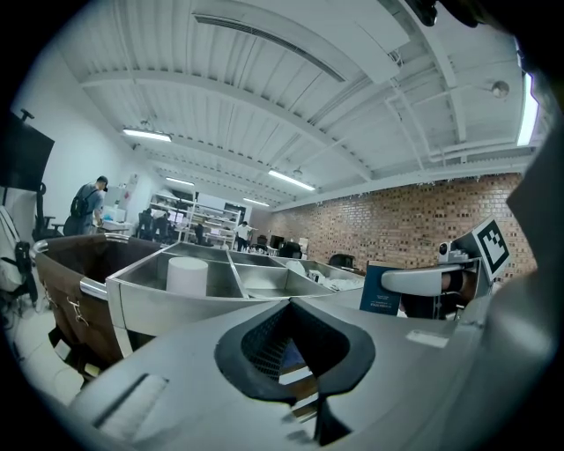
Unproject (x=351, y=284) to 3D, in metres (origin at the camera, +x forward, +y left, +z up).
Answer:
(0.427, -0.243, -0.211)

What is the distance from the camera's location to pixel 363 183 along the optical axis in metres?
2.50

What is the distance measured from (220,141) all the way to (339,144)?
225.9 centimetres

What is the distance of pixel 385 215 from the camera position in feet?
6.52

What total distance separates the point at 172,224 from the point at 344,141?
15.560ft

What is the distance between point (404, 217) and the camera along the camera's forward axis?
1692 millimetres

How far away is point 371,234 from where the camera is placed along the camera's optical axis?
2.16 metres

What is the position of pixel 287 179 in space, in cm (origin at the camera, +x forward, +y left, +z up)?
(260.9, -8.5, 94.4)

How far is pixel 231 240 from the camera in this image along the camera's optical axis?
4.25 m

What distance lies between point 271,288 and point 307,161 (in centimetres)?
253.1

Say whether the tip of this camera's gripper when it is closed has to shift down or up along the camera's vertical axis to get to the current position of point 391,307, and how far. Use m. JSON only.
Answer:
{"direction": "down", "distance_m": 0.051}

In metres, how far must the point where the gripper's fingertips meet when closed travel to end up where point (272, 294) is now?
0.32

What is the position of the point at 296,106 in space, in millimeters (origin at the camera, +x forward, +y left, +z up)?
(1359, -166, 1536)

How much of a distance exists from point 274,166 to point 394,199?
2609 mm

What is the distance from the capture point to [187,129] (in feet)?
6.22

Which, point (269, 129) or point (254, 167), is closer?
point (269, 129)

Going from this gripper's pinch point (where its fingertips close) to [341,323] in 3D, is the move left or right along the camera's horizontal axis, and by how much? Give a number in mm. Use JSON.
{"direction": "right", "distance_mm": 22}

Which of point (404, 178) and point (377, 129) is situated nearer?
point (377, 129)

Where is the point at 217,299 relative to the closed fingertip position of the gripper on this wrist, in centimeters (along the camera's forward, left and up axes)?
(4.3, 9.6, -4.6)

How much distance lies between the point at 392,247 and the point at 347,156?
168.1 centimetres

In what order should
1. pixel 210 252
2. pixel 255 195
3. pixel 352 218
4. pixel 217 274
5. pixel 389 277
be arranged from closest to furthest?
pixel 389 277 → pixel 217 274 → pixel 210 252 → pixel 352 218 → pixel 255 195

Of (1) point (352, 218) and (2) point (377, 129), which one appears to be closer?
(2) point (377, 129)

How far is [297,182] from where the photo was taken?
2.70m

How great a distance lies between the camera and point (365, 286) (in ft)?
0.49

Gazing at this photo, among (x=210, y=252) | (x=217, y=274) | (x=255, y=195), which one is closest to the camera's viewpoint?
(x=217, y=274)

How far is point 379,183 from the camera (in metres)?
2.17

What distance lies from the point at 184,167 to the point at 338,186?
4.30 metres
